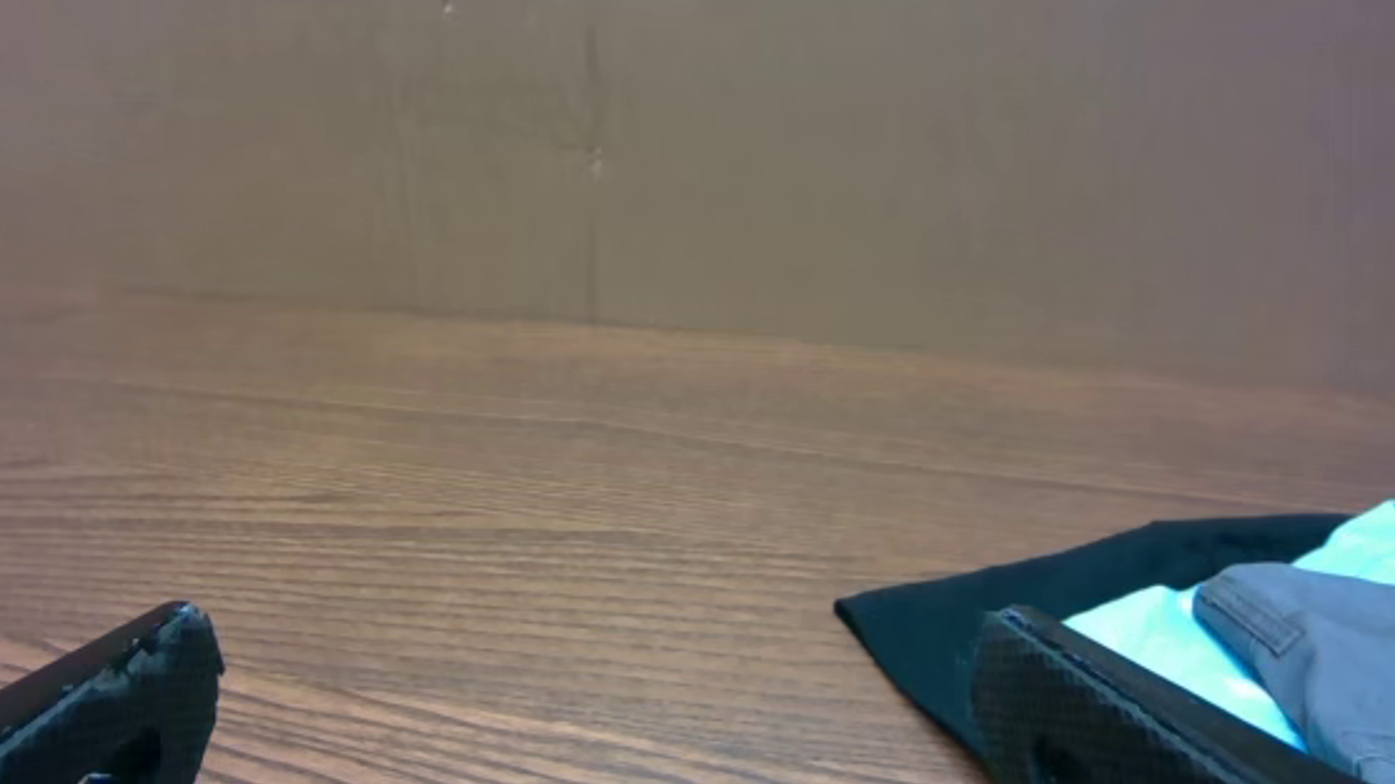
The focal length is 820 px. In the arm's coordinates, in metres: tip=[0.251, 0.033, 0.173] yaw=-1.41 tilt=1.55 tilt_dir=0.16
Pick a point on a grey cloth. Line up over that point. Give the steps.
Grey cloth: at (1311, 624)
Going straight down, the gripper lands: below the picture
Gap right in the picture: about 0.267 m
Gap up in the picture: about 0.157 m
Picture right, in the arm's axes = (cos(yaw), sin(yaw)) = (cos(-1.41), sin(-1.41)) = (0.160, -0.987)
Picture up, in the arm's axes = (-sin(yaw), cos(yaw)) = (0.987, 0.160)
Move = gap right * picture right + gap up * picture up = 0.267 * (0.160, -0.987) + 0.157 * (0.987, 0.160) = (0.198, -0.238) m
Goal = tip + move = (0.251, 0.033) + (0.198, -0.238) = (0.449, -0.205) m
Distance to move = sqrt(0.198^2 + (-0.238)^2) = 0.310 m
Already lined up (within 0.02 m)? 0.310 >= 0.02, so no
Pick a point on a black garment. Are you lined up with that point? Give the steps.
Black garment: at (910, 619)
Going straight down, the gripper lands: below the picture
Gap right in the picture: about 0.138 m
Gap up in the picture: about 0.197 m
Picture right, in the arm's axes = (cos(yaw), sin(yaw)) = (cos(-1.41), sin(-1.41)) = (0.160, -0.987)
Picture up, in the arm's axes = (-sin(yaw), cos(yaw)) = (0.987, 0.160)
Move = gap right * picture right + gap up * picture up = 0.138 * (0.160, -0.987) + 0.197 * (0.987, 0.160) = (0.217, -0.105) m
Goal = tip + move = (0.251, 0.033) + (0.217, -0.105) = (0.468, -0.072) m
Distance to move = sqrt(0.217^2 + (-0.105)^2) = 0.241 m
Lined up (within 0.02 m)? 0.241 >= 0.02, so no
